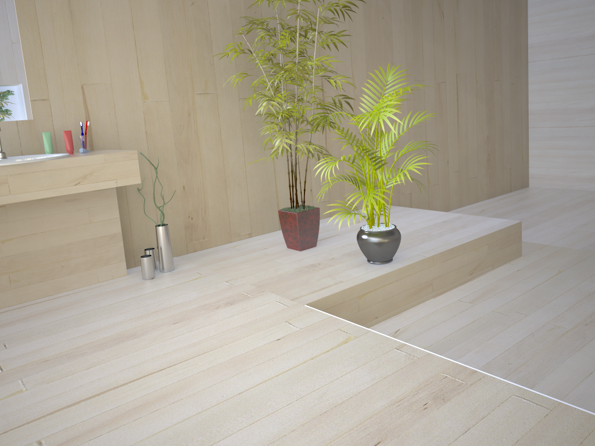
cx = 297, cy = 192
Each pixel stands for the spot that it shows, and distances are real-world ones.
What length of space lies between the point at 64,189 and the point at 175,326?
2.88 feet

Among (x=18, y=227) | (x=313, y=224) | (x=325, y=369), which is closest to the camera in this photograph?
(x=325, y=369)

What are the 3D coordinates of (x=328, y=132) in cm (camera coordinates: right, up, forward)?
(25, 50, 430)

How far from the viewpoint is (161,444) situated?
148cm

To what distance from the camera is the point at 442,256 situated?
10.3 feet

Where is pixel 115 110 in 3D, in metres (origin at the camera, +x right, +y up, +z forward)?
(-1.12, 0.51, 3.17)

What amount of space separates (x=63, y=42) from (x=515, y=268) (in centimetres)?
320

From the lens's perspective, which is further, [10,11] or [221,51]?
[221,51]

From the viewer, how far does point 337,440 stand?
4.71 ft

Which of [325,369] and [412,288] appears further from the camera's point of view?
[412,288]

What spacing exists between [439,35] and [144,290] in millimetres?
3863

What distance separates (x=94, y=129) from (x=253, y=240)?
4.44ft

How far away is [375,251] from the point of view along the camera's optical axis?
2.92 meters

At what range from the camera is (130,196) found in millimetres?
3268

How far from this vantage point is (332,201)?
4387 millimetres

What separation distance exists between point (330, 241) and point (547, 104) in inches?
160

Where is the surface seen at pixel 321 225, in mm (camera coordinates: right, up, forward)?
(187, -267, 4096)

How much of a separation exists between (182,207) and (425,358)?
2.13 m

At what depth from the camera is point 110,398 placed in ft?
5.75

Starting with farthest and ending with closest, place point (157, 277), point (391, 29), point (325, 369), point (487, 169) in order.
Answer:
point (487, 169) > point (391, 29) > point (157, 277) > point (325, 369)

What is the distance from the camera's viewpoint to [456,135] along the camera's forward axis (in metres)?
5.46

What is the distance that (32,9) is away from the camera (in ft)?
9.32

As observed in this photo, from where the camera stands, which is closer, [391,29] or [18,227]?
[18,227]
